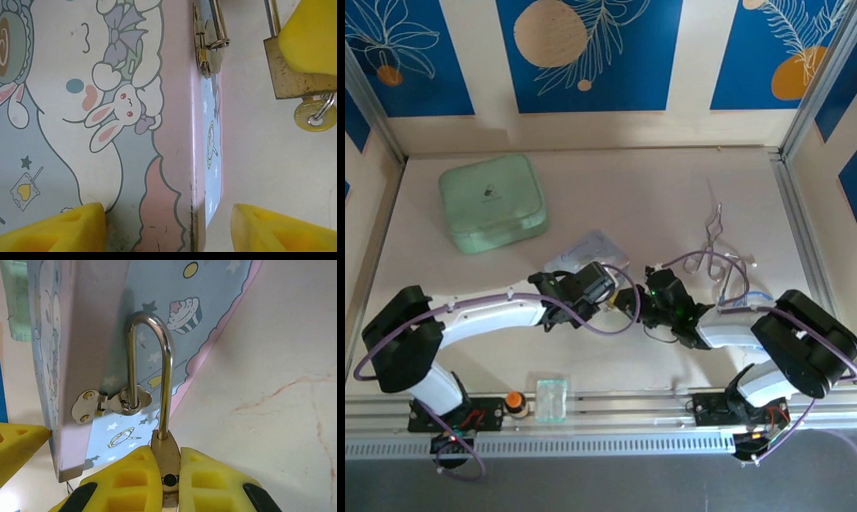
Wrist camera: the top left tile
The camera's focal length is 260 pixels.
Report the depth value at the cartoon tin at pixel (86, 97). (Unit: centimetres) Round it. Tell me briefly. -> Around 9 cm.
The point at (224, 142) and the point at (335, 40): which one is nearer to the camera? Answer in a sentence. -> The point at (335, 40) is nearer the lens.
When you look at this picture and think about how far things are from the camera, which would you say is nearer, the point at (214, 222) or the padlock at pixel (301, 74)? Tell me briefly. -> The padlock at pixel (301, 74), it seems.
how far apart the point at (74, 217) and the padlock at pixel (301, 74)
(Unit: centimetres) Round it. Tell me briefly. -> Around 9 cm.
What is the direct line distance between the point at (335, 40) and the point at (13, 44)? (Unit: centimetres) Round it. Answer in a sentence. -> I'd say 11 cm.
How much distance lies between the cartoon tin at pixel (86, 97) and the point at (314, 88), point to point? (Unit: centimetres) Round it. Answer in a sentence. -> I get 8 cm.
